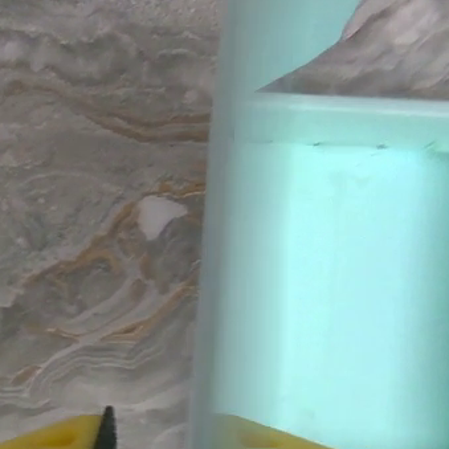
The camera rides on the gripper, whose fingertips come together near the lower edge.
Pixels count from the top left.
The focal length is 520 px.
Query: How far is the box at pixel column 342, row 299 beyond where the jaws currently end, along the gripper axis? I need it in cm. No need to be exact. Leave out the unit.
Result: 12
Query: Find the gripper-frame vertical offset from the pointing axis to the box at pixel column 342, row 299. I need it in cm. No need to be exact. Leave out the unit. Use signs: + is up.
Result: -4
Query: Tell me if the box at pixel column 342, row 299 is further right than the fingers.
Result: Yes
